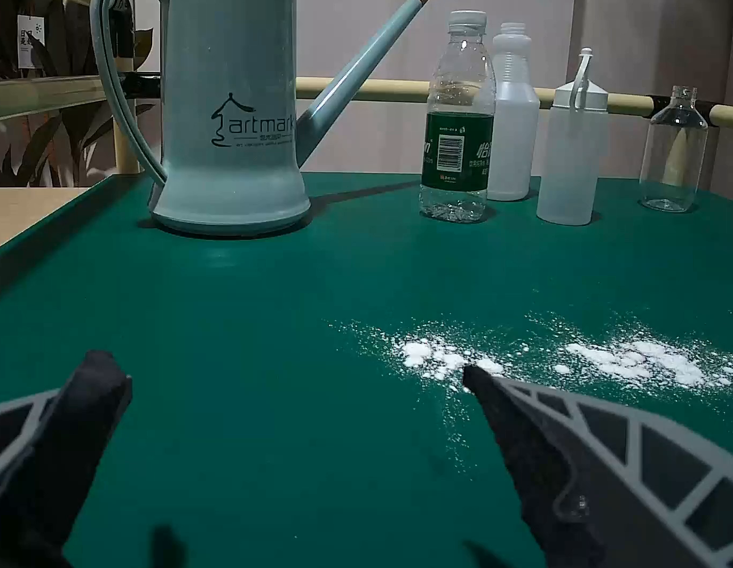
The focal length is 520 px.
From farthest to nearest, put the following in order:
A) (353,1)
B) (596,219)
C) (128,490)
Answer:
(353,1) → (596,219) → (128,490)

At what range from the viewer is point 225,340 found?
256 mm

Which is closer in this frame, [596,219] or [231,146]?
[231,146]

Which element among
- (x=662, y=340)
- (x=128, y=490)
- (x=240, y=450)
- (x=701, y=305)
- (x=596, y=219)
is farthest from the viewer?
(x=596, y=219)

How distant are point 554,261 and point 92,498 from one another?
0.347m

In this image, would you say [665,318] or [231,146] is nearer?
[665,318]

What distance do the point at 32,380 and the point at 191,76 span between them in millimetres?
252

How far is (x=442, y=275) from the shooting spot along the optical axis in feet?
1.182

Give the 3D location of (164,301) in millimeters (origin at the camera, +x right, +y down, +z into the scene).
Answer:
(-116, 11, 292)

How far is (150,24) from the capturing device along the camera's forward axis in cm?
142.1

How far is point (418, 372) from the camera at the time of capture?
0.242m

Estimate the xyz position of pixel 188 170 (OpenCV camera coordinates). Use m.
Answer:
(-0.138, -0.088, 0.388)

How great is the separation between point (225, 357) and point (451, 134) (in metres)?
0.301

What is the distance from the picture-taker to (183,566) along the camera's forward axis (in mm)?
139

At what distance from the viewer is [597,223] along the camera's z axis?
50.7 cm

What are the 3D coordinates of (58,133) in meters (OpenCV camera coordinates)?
(-0.802, -0.387, 1.234)

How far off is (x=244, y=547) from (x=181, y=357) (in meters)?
0.112

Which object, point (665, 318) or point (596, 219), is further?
point (596, 219)

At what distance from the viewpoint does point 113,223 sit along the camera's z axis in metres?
0.418

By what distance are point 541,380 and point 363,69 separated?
0.366 metres

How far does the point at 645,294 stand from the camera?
348 millimetres

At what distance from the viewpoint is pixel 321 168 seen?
1.666 metres

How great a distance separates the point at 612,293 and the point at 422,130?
1.258 meters
